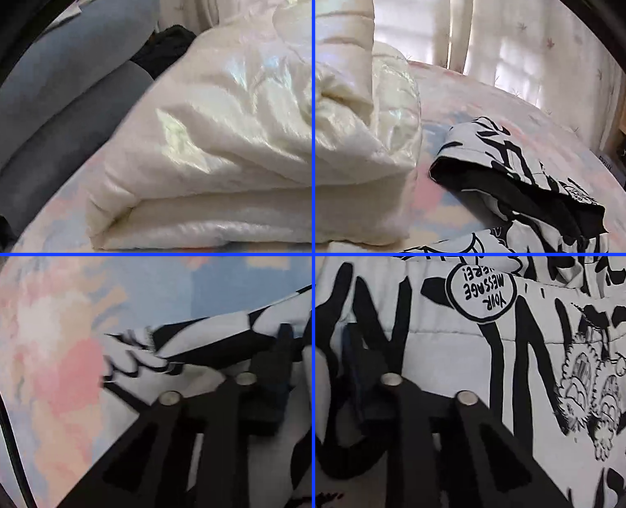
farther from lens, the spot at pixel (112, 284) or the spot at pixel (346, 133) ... the spot at pixel (112, 284)
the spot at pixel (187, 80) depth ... 0.115 m
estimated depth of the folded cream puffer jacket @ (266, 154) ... 0.102 m
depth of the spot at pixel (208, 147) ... 0.105 m
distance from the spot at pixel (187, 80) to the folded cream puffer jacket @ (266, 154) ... 0.088 m
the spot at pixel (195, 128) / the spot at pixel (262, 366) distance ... 0.113 m
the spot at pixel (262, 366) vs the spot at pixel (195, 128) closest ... the spot at pixel (262, 366)
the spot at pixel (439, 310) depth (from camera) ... 0.119 m
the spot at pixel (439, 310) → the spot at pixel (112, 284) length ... 0.225 m
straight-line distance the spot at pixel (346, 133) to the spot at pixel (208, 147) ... 0.065 m
